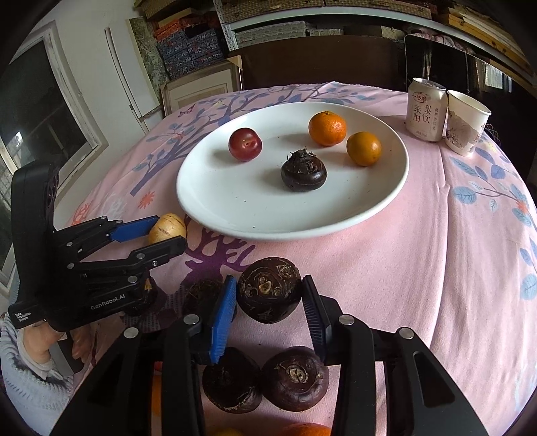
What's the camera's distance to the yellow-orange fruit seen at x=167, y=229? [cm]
17.0 cm
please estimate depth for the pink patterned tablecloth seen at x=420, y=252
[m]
0.136 m
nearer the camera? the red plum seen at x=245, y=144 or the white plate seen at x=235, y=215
the white plate
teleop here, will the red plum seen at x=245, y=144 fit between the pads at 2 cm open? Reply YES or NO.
NO
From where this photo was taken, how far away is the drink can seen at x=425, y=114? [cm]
19.1 cm
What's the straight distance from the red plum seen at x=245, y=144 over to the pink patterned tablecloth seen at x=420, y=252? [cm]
20.8 cm
